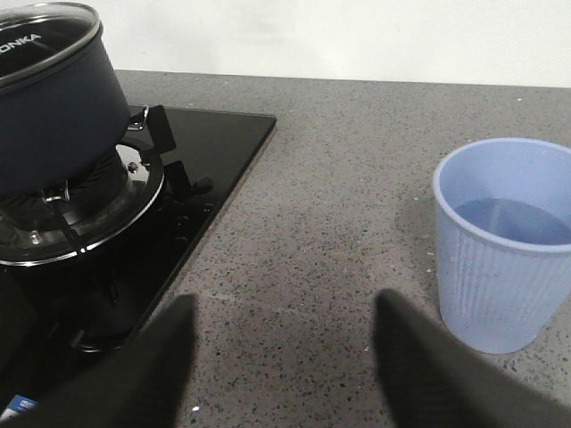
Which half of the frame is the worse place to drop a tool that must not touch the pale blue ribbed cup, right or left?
Right.
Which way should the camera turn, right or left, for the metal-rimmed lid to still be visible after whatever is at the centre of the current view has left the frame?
Left.
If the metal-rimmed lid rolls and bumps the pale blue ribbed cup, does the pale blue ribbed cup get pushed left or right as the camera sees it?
Right.
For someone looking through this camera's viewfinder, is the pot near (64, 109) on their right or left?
Left.
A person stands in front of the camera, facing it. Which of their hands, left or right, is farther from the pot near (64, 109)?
Left.
